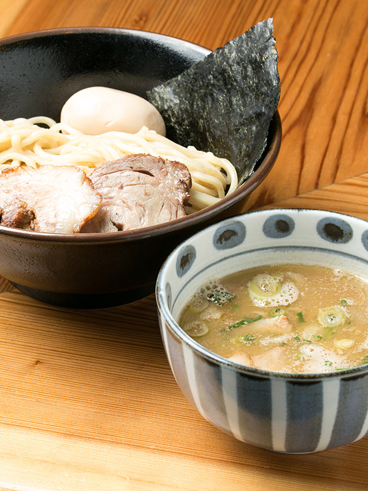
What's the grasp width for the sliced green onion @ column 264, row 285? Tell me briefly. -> My estimate is 1.4cm.
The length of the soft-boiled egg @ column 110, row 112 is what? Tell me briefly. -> I make the soft-boiled egg @ column 110, row 112 about 5.9cm.
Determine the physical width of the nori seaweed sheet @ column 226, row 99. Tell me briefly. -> 5.8cm or so.
